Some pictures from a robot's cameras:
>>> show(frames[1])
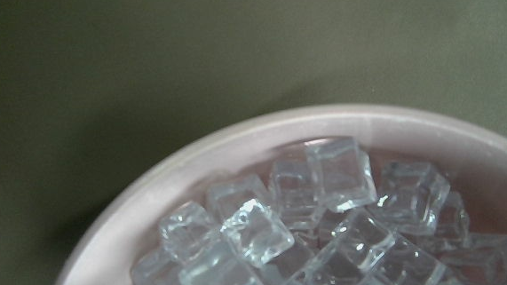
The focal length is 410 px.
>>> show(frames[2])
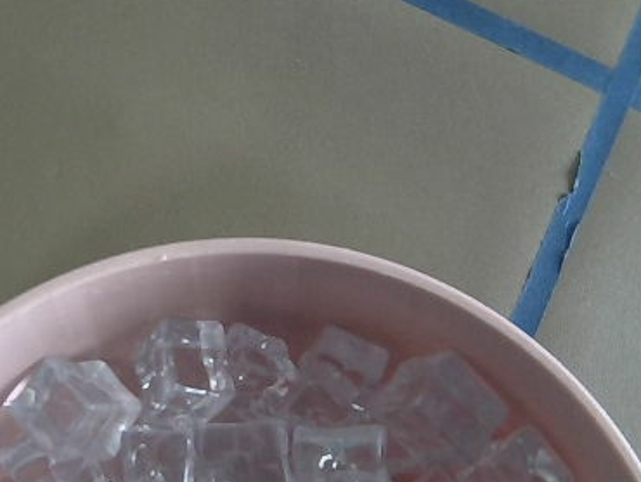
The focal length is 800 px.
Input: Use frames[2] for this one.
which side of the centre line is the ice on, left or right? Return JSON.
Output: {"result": "left"}
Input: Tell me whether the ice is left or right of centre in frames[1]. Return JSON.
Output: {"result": "right"}
